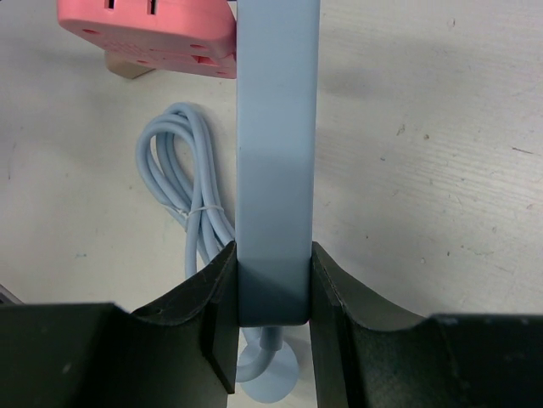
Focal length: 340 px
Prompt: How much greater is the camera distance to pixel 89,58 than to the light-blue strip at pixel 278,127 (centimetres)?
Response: 20.0

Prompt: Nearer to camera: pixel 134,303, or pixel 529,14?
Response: pixel 529,14

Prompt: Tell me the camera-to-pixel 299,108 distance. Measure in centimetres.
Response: 11.1

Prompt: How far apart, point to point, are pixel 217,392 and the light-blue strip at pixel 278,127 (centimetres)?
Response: 8.2

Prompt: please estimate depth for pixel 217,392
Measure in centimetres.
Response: 9.1

